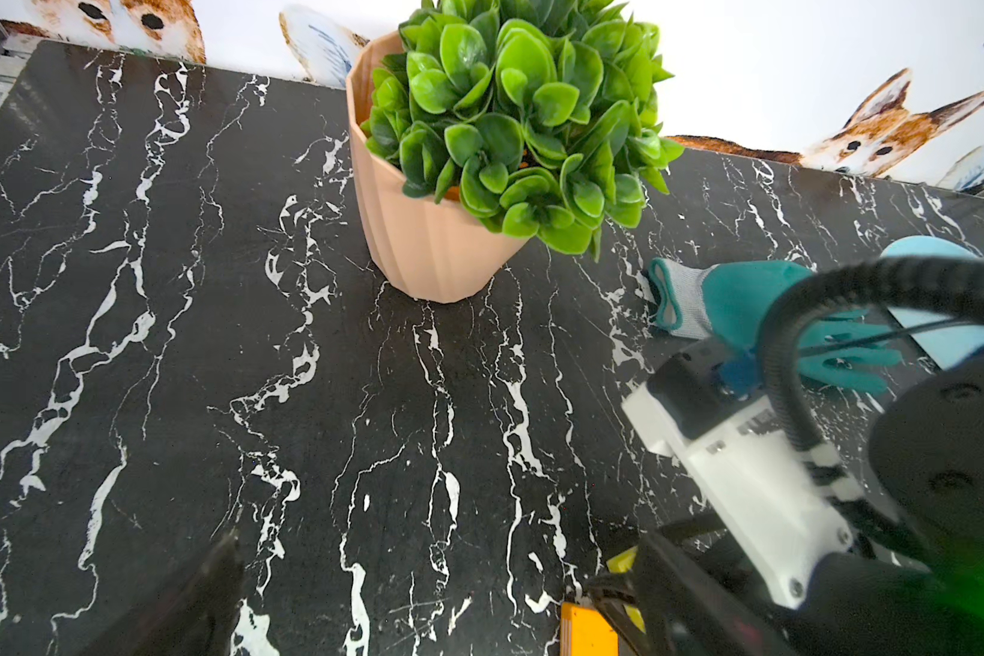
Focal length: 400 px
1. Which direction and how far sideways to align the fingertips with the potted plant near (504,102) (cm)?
Compared with the fingertips, the potted plant near (504,102) sits off to the side by 2.6 centimetres to the right.
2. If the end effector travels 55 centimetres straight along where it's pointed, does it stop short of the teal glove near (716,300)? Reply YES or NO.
NO
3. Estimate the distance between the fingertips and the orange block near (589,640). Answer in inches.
From the fingertips, the distance to the orange block near (589,640) comes to 7.5 inches.
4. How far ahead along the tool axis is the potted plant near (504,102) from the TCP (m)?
The potted plant near (504,102) lies ahead of the gripper tips, along the gripper axis, by 0.124 metres.
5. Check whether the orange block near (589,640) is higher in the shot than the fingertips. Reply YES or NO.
NO.
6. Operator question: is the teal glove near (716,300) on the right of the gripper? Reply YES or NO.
YES
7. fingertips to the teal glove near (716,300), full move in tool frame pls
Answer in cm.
In the gripper's own frame, the offset from the fingertips to the teal glove near (716,300) is 23.5 centimetres to the right, 4.5 centimetres down and 25.6 centimetres forward.
